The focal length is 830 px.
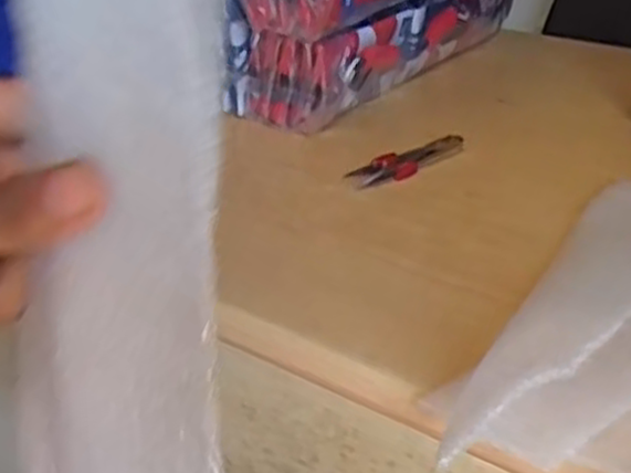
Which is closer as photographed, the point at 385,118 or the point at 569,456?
the point at 569,456

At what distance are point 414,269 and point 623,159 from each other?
240mm

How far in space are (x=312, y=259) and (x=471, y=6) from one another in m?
0.388

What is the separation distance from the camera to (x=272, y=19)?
0.592 meters

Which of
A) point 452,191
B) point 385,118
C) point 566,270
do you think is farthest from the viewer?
point 385,118

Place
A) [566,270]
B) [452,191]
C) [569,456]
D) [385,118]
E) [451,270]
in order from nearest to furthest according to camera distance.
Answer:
[569,456], [566,270], [451,270], [452,191], [385,118]

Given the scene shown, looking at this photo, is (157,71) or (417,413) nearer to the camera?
(157,71)

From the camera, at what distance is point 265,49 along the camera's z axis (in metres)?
0.615

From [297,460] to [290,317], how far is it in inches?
4.45

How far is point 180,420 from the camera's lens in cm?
19.0

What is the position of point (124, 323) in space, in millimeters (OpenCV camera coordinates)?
(-48, 22, 206)

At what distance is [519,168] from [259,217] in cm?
20.1

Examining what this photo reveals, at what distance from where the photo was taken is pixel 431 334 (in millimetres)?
421

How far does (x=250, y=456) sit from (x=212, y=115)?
35.7cm

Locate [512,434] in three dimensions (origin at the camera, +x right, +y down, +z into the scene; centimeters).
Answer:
(7.9, 8.0, 33.9)

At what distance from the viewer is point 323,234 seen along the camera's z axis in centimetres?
49.7

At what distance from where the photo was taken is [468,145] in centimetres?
62.1

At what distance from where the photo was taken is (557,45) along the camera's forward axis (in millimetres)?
847

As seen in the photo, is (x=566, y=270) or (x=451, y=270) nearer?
(x=566, y=270)

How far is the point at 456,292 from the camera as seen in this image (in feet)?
1.491

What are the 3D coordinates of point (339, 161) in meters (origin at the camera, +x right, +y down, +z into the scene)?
(0.017, -0.053, 0.595)

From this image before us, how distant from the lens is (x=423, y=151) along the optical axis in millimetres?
594
